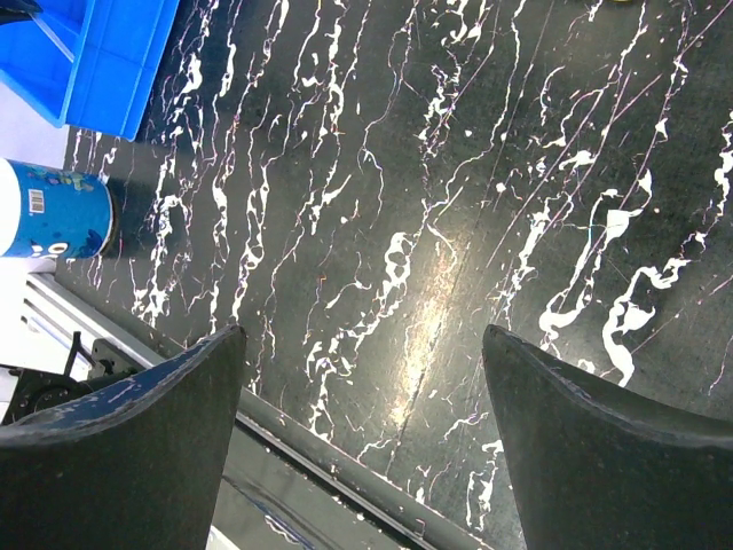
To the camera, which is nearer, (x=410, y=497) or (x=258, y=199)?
(x=410, y=497)

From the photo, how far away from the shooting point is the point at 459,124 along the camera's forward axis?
33.6 cm

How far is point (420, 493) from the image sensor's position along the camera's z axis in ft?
1.19

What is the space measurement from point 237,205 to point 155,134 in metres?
0.16

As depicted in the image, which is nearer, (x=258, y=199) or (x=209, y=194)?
(x=258, y=199)

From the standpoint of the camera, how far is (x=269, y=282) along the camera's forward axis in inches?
17.14

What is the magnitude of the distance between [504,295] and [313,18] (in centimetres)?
29.7

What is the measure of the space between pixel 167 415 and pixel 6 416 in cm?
43.3

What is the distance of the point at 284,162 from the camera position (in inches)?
16.59

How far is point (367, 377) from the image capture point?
1.259ft

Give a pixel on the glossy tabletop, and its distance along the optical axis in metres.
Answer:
[573,138], 0.298 metres

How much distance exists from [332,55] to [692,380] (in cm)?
36.6

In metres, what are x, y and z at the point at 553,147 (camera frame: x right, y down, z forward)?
(0.125, -0.090, 0.304)

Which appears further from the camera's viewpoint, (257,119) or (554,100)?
(257,119)

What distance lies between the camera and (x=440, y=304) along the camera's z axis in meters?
0.35

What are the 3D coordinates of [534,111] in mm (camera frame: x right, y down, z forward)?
(113, -117, 310)

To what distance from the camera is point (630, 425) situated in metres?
0.07

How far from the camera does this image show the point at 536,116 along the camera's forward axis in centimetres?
30.9
